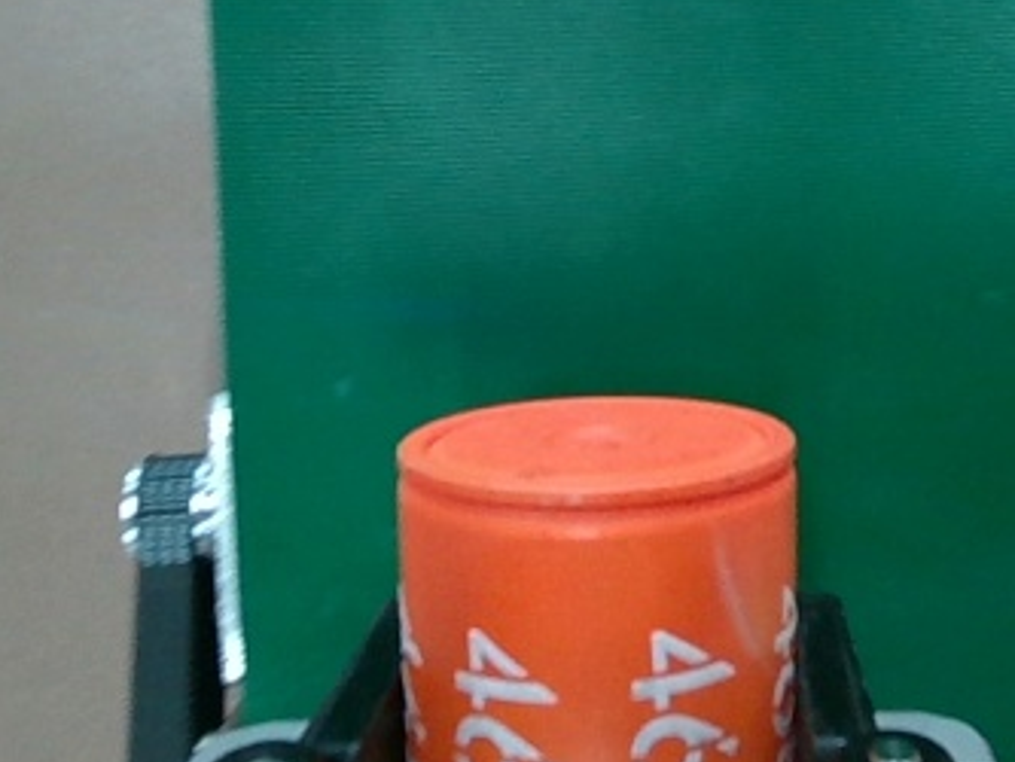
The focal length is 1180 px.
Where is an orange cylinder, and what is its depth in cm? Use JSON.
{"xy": [595, 647], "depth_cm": 11.1}
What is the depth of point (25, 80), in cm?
25.9
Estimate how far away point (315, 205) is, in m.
0.198
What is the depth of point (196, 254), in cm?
26.1
